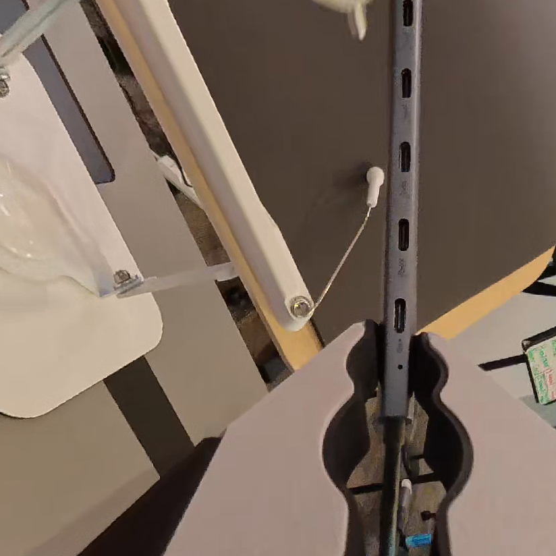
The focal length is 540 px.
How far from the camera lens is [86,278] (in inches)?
16.53

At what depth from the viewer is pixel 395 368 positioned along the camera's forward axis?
0.127 meters

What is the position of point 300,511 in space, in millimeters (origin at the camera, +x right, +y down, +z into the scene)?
(3, 35, 77)

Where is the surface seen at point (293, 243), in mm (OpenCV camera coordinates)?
(12, -15, 303)

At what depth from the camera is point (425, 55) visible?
337 mm

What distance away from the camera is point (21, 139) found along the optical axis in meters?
0.425

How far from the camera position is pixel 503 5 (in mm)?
370

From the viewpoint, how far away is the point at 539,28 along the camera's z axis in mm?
391

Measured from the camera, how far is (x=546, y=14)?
15.61 inches

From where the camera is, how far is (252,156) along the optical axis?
0.294m

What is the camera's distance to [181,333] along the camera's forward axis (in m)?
0.496
